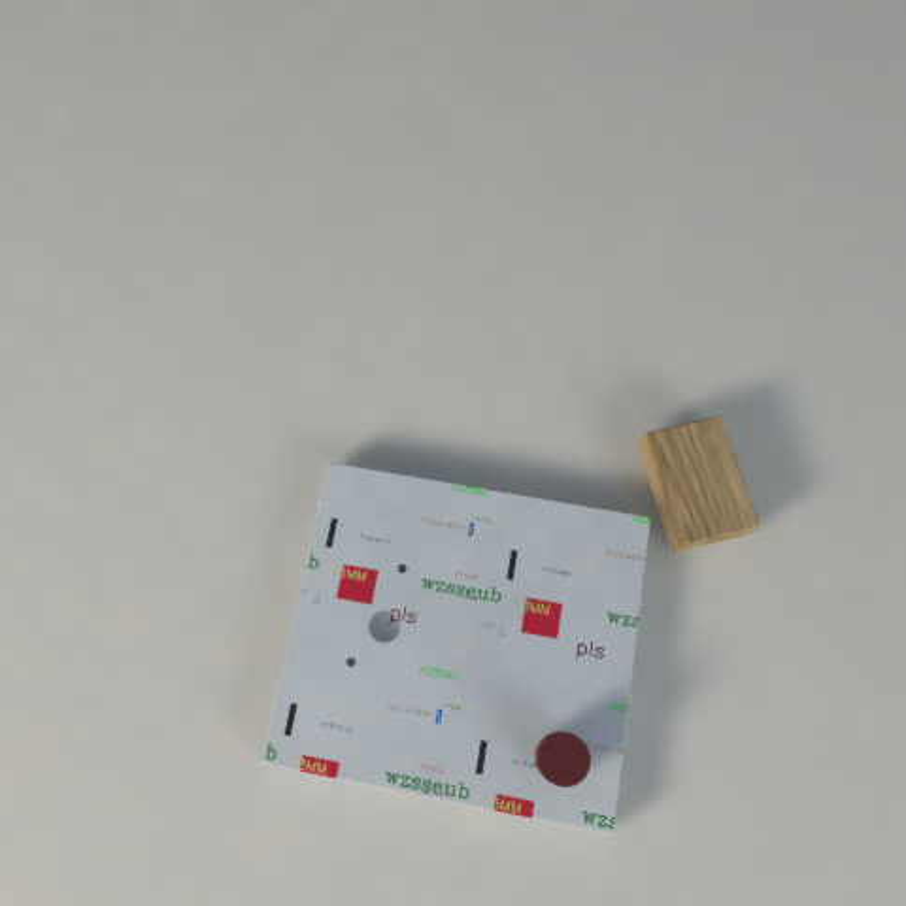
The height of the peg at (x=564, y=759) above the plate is 1.5 cm.
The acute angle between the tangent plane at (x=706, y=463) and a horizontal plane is 0 degrees.
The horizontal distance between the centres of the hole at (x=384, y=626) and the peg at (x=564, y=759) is 9.1 cm.
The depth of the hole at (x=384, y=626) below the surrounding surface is 0.5 cm.
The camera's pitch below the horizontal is 73 degrees.
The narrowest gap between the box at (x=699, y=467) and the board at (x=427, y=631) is 0.8 cm.
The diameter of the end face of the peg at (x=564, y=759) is 2.1 cm.
